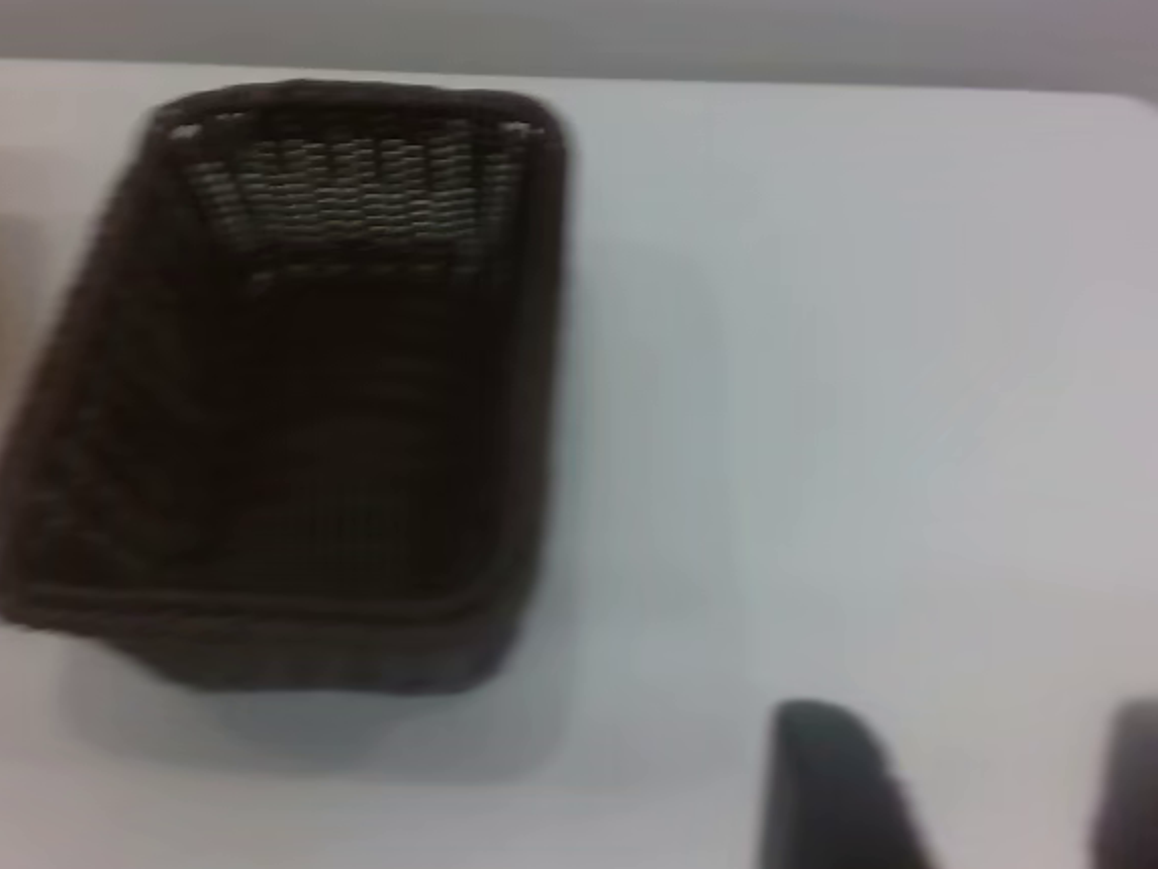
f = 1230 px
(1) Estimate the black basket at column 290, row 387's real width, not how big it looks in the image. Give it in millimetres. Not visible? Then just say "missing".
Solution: 191 mm
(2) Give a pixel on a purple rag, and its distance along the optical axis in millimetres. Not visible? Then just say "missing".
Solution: missing
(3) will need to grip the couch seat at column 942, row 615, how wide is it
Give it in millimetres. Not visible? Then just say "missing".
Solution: missing
